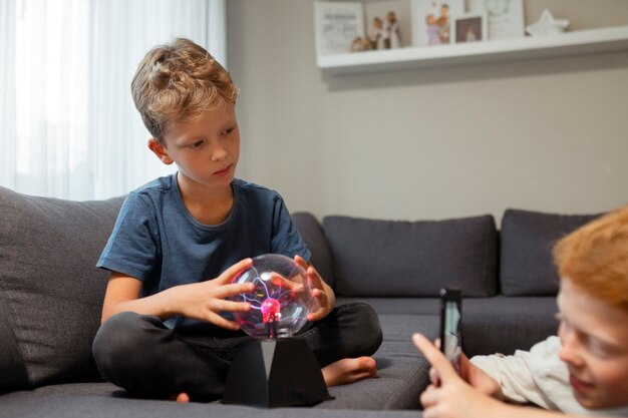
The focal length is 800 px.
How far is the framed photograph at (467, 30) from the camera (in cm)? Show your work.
Endpoints: (452, 28), (487, 28)
True span ≈ 16.5 cm
Span in pixels = 487 - 452 = 35 px
Distance = focal length · true span / span in pixels = 800 · 16.5 / 35 = 377.1 cm
